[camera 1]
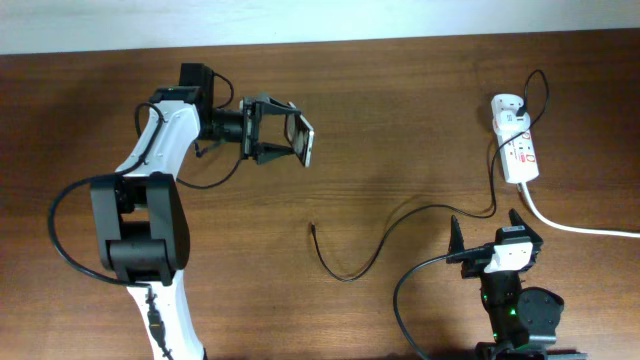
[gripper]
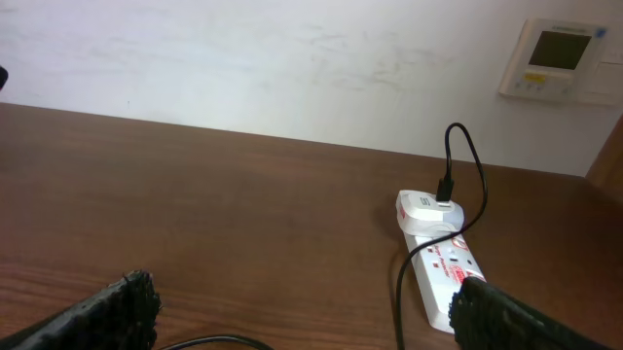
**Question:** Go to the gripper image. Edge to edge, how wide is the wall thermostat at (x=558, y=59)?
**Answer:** In reality, the wall thermostat at (x=558, y=59) is 14.3 centimetres wide.

